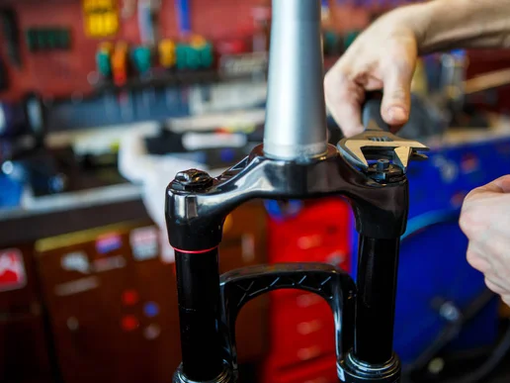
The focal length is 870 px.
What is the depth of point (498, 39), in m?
0.87
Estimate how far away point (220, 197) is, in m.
0.58
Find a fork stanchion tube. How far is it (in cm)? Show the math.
Location: (376, 299)
Opposite edges: (373, 363), (379, 239)
Apparent size = √((379 - 373)² + (363 - 239)²) = 124 px
True size ≈ 8.8 cm
Depth = focal length × true size / apparent size = 870 × 8.8 / 124 = 61.7 cm
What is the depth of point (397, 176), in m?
0.59
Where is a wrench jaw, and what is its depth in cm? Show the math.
Location: (380, 148)
Opposite edges: (338, 146), (428, 149)
Apparent size = √((428 - 338)² + (149 - 146)²) = 90 px
True size ≈ 6.5 cm
Depth = focal length × true size / apparent size = 870 × 6.5 / 90 = 62.8 cm
